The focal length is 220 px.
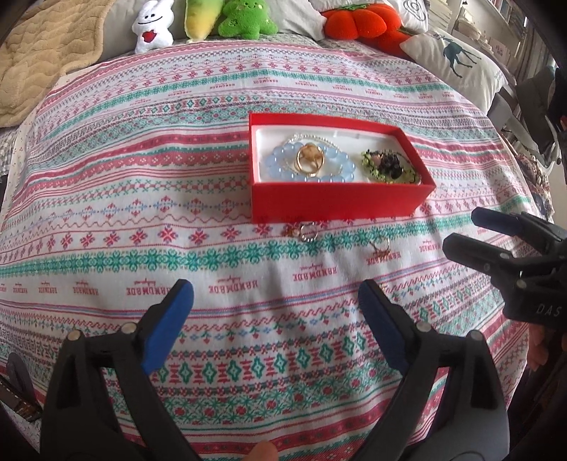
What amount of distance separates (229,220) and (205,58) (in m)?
0.336

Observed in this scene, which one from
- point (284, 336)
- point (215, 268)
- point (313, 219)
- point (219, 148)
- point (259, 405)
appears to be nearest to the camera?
point (259, 405)

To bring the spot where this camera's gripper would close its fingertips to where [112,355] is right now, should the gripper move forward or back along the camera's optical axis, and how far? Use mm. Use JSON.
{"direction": "back", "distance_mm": 80}

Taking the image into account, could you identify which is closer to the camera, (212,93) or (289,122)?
(289,122)

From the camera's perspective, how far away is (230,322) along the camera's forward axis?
0.500ft

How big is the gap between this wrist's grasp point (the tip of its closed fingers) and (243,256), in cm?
5.5

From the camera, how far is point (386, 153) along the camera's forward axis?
0.676ft

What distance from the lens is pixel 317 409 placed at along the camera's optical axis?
0.116 meters

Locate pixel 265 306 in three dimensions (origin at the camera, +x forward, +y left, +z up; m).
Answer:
(0.163, 0.007, -0.064)

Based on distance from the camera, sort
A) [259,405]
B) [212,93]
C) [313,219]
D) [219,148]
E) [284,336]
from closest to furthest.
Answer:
[259,405] < [284,336] < [313,219] < [219,148] < [212,93]

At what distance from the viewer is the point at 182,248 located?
17.3 centimetres

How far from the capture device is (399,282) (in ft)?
0.587

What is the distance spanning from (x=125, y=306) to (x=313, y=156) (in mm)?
203

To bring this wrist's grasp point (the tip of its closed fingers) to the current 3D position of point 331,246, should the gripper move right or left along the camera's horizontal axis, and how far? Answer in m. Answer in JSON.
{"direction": "right", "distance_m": 0.052}

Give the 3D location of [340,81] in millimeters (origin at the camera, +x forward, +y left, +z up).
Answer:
(336, -126, 269)

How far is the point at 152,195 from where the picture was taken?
18.4cm

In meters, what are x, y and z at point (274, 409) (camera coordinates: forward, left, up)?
(0.114, 0.000, -0.132)

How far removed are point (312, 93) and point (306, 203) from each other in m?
0.244

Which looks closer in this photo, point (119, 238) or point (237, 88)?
point (119, 238)

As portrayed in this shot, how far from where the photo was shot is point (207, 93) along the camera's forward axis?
27.6 centimetres

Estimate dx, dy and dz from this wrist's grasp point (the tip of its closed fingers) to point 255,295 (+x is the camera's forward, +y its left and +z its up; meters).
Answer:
(0.036, 0.015, -0.022)

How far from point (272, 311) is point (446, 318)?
0.581 feet

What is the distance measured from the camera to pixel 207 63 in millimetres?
305

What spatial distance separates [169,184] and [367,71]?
45.9 cm

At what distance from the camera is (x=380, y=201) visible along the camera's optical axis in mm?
184

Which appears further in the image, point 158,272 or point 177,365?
point 158,272

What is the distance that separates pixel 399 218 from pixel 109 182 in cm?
32.5
